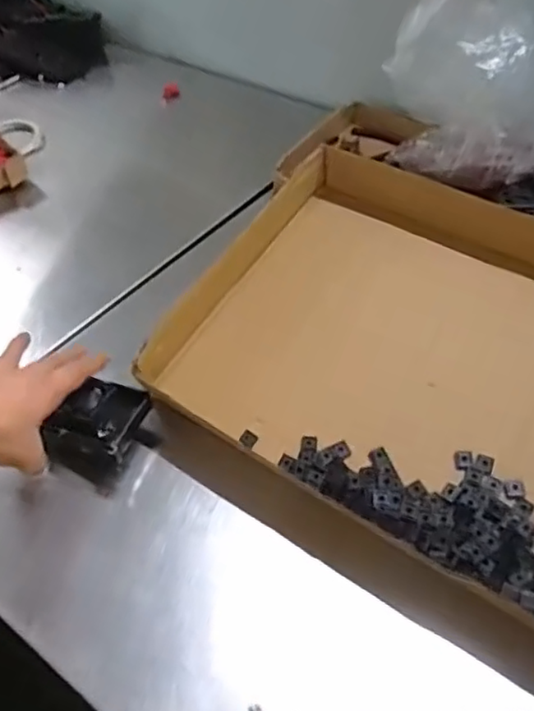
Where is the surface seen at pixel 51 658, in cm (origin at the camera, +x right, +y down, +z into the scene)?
(-14.7, 20.6, 42.4)

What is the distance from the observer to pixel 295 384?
1.804 feet

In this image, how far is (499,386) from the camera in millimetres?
531

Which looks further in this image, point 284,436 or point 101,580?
point 284,436

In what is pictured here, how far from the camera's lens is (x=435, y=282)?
0.596m

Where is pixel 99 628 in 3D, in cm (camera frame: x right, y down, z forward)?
(-11.8, 19.3, 44.1)

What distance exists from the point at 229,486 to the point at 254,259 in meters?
0.218

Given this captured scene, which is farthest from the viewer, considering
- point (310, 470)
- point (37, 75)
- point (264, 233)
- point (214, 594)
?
point (37, 75)

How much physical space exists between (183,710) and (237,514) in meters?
0.137

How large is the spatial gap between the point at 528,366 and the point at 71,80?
884mm

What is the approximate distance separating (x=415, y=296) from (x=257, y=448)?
0.212m

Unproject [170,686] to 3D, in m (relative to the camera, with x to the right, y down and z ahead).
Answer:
(-0.063, 0.217, 0.411)

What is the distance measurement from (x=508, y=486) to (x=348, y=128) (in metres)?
0.606

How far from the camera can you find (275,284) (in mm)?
596

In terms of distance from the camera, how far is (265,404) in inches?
21.28

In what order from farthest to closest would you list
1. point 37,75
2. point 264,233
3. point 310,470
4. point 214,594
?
1. point 37,75
2. point 264,233
3. point 310,470
4. point 214,594

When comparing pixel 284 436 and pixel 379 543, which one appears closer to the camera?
pixel 379 543

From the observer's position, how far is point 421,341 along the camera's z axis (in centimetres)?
56.3

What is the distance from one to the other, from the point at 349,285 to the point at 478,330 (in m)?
0.126

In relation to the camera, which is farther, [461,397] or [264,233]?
[264,233]

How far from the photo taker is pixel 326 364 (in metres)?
0.559

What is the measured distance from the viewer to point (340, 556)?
1.575 ft

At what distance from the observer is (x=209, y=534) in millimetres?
478
